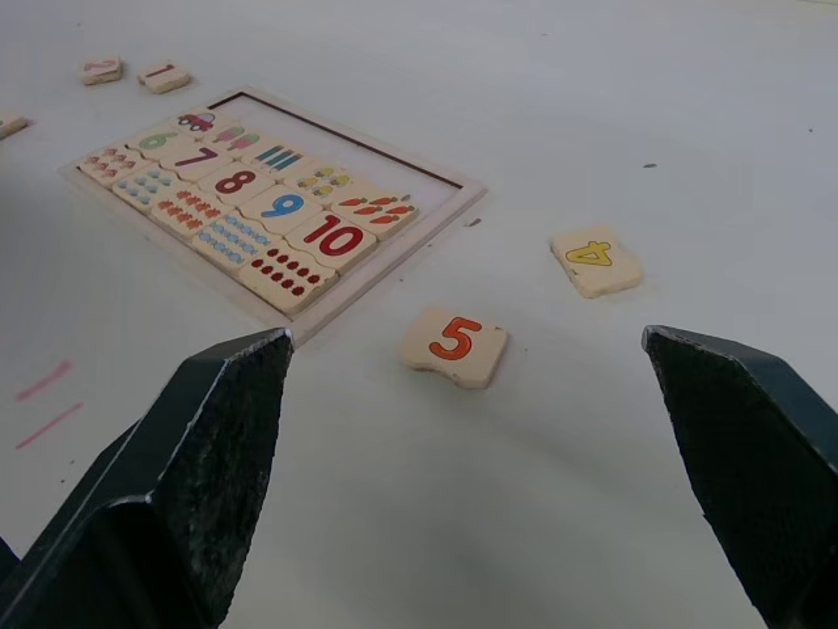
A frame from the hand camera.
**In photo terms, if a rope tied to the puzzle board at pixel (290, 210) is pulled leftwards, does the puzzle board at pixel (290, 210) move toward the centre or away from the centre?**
away from the centre

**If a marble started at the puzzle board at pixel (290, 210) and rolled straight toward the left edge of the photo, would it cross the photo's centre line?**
no

